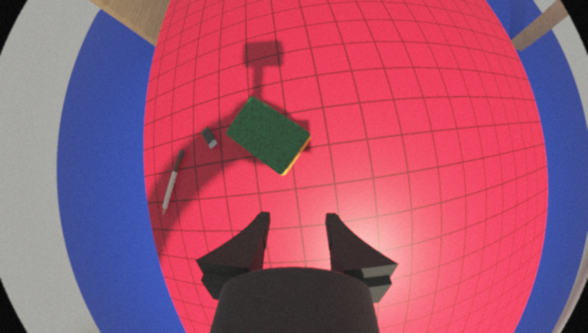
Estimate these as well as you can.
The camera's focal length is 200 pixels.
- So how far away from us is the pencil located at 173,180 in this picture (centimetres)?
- around 30.2 centimetres
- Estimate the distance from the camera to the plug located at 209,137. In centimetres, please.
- around 29.0 centimetres
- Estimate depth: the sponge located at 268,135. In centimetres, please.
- around 25.6 centimetres
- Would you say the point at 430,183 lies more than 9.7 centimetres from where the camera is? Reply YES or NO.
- YES
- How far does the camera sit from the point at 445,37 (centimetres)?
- around 24.1 centimetres
